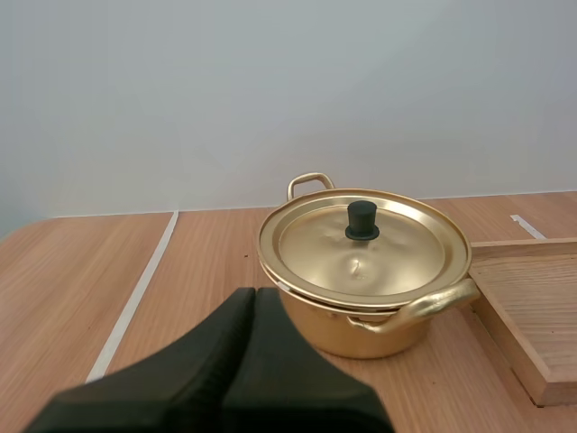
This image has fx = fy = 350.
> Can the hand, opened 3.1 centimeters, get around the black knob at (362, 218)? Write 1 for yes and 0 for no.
1
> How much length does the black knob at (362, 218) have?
close to 3.2 centimeters
